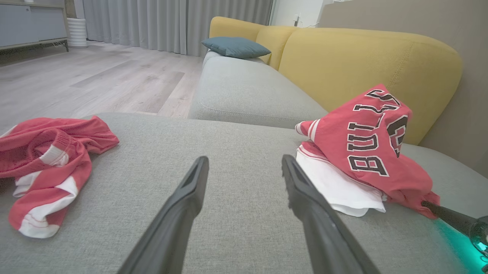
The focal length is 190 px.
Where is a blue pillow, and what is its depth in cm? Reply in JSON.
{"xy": [233, 46], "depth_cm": 154.6}
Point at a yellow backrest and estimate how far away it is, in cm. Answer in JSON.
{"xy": [337, 60], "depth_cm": 81.5}
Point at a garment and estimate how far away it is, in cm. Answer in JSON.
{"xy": [46, 145], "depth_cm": 21.5}
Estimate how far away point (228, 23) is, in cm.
246.5
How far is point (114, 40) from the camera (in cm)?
309.4
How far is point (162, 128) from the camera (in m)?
0.376
